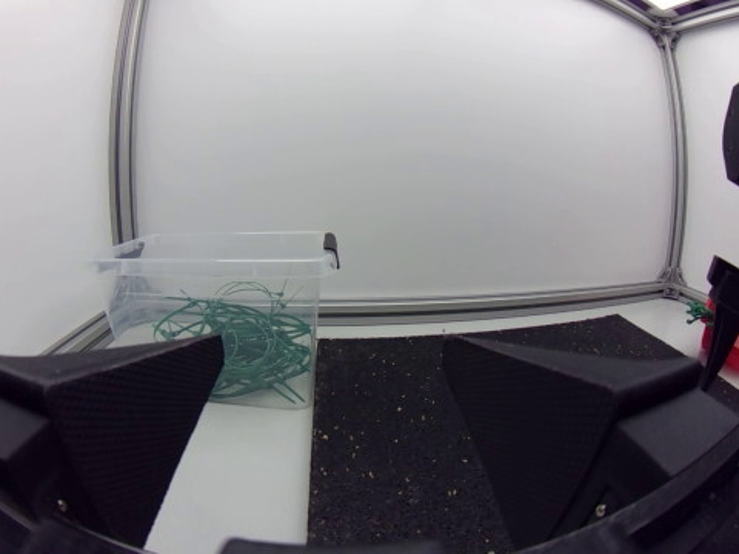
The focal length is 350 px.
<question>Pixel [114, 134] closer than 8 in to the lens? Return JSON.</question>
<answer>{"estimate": false}</answer>
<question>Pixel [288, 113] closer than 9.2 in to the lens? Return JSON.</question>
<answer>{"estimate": false}</answer>
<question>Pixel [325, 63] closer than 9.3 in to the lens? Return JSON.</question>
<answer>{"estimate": false}</answer>
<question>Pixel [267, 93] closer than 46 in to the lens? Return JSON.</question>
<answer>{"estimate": true}</answer>
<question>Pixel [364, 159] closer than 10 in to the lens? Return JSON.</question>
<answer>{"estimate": false}</answer>
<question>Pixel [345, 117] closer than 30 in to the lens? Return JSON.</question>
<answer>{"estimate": true}</answer>
